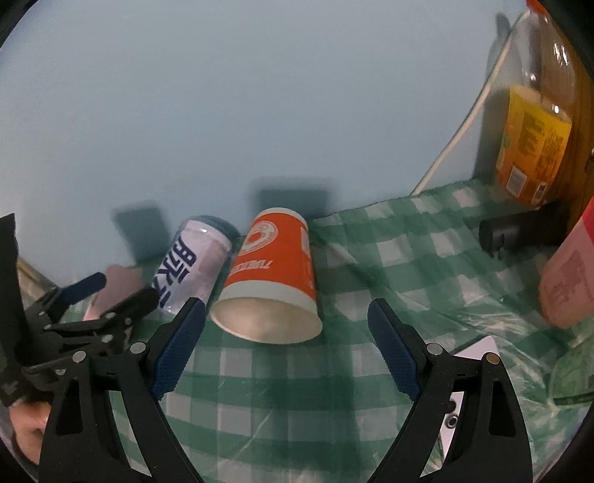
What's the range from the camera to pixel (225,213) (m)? 0.265 m
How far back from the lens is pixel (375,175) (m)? 0.238 m
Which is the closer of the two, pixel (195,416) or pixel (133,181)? pixel (195,416)
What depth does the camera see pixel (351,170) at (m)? 0.232 m
